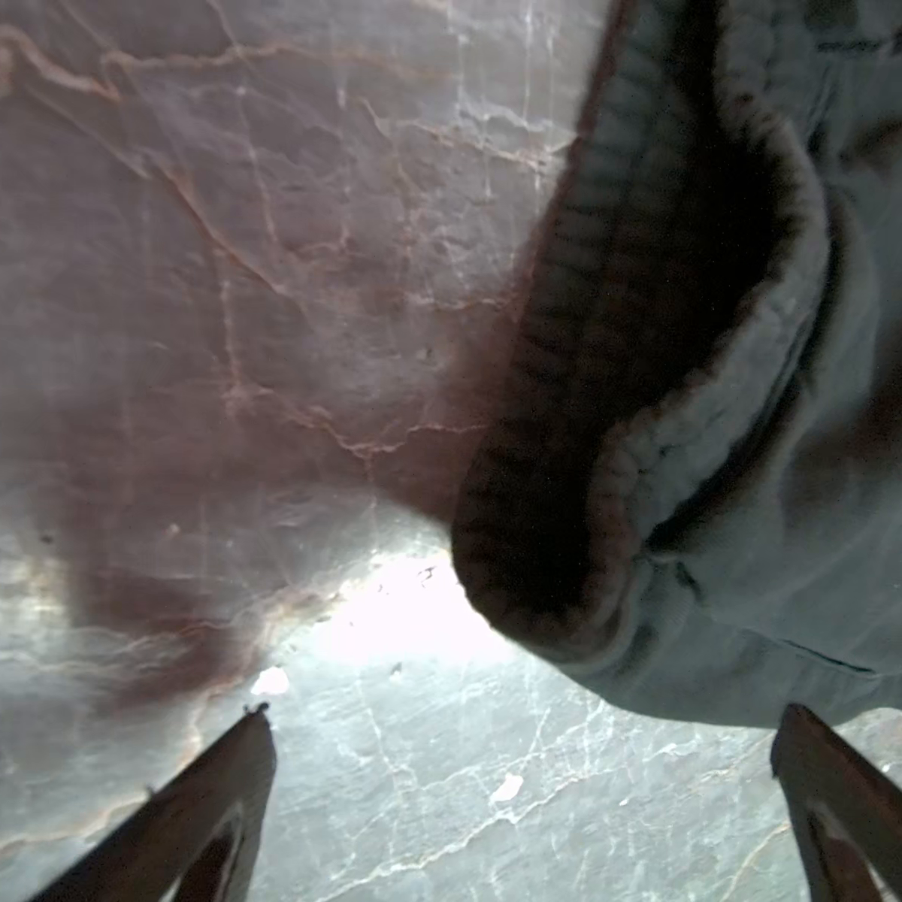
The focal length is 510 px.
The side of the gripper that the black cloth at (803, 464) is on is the right.
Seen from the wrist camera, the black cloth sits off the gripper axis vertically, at 24 millimetres up.
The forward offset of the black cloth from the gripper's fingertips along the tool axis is 55 millimetres.
